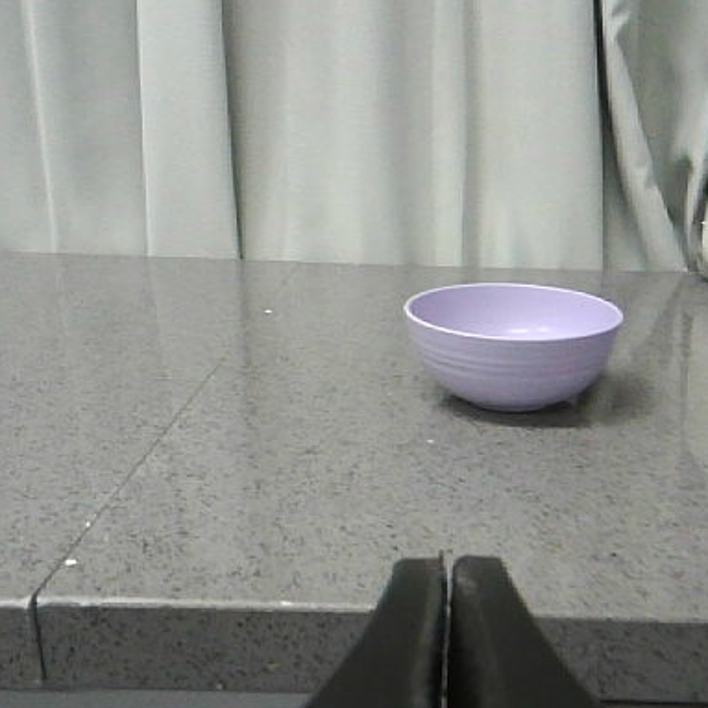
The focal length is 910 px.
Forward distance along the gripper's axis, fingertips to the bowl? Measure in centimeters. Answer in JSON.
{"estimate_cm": 38.0}
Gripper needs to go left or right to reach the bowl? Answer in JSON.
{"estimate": "right"}
